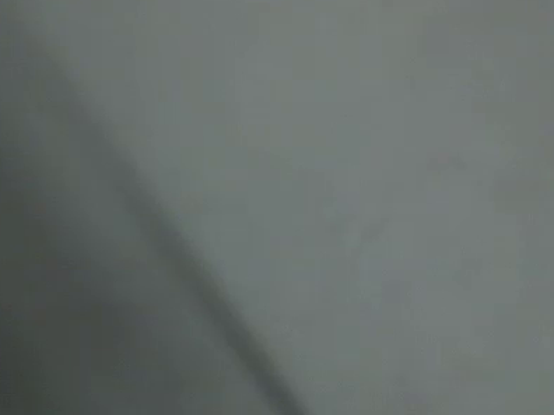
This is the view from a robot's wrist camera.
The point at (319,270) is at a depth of 26.6 cm.
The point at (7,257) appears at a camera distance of 24.7 cm.
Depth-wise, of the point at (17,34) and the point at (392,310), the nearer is the point at (17,34).
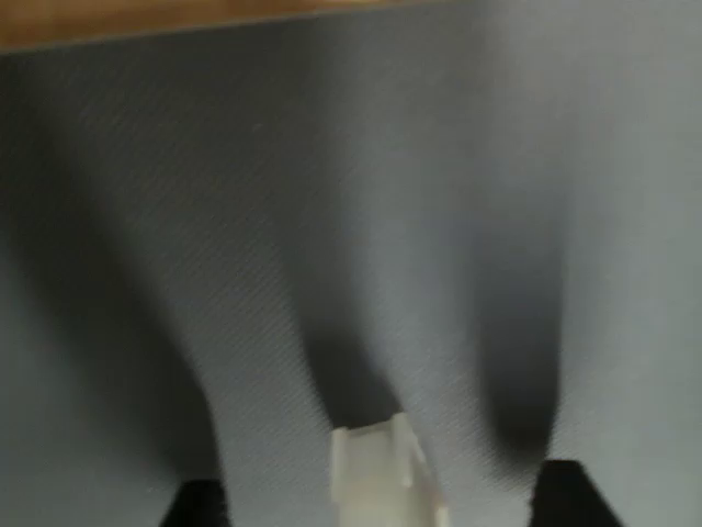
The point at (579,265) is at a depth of 9.8 cm.
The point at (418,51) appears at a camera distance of 8.0 cm.
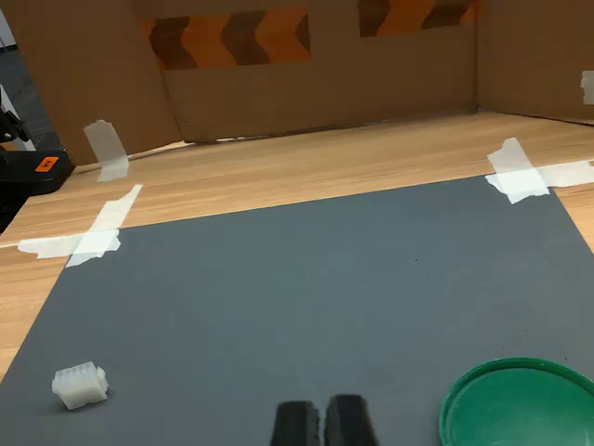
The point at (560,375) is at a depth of 30.5 cm.
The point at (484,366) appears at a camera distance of 31.6 cm.
